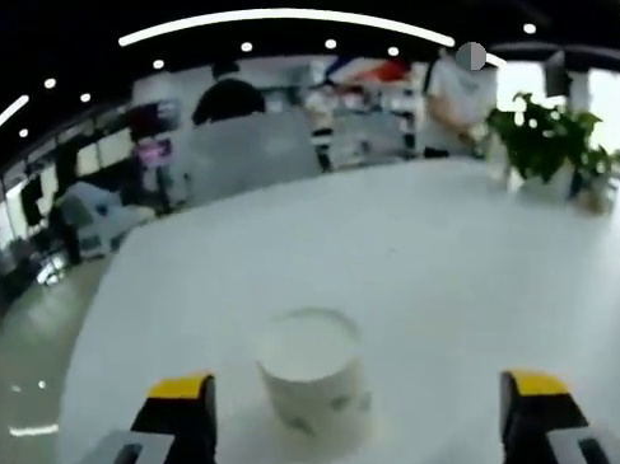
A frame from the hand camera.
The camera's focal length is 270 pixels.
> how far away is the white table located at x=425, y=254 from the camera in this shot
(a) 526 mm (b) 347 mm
b
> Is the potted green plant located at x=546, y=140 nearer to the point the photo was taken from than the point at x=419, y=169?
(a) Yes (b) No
a
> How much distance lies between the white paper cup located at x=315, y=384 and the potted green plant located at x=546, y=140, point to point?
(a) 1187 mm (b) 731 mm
b
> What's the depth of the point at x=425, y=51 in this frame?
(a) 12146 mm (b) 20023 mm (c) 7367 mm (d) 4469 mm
d
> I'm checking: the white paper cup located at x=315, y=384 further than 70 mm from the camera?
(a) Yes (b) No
a
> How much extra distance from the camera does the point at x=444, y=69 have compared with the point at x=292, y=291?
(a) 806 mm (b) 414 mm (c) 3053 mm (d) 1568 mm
a
